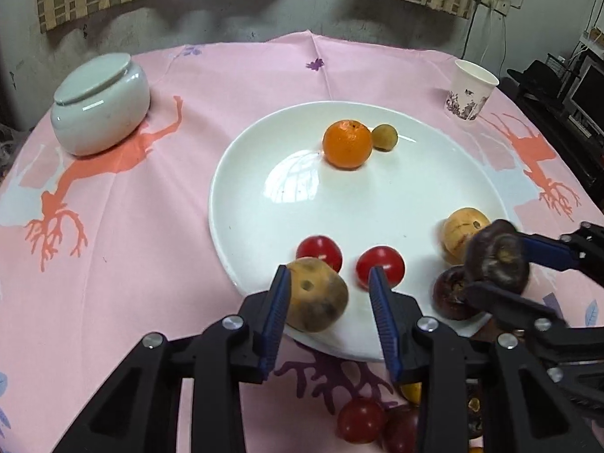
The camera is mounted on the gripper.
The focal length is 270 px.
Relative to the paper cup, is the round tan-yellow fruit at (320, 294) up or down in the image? Down
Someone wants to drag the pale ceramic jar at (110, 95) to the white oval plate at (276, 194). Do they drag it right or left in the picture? Right
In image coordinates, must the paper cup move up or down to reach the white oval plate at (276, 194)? Down
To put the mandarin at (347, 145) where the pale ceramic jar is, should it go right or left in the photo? Left
